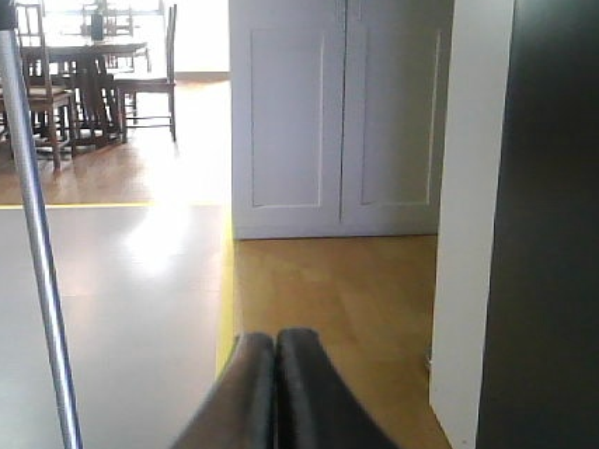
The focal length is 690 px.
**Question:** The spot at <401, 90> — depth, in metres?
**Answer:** 2.71 m from the camera.

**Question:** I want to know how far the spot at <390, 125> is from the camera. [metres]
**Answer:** About 2.76 m.

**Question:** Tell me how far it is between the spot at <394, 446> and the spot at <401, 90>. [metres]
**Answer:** It's about 2.72 m.

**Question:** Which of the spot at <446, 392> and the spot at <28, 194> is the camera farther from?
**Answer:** Probably the spot at <446, 392>.

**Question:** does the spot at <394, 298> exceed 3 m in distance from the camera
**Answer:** nope

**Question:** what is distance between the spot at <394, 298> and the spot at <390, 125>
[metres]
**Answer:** Close to 0.78 m.

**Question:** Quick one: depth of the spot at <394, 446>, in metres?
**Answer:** 0.08 m, roughly.

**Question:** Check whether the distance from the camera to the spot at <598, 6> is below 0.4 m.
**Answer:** nope

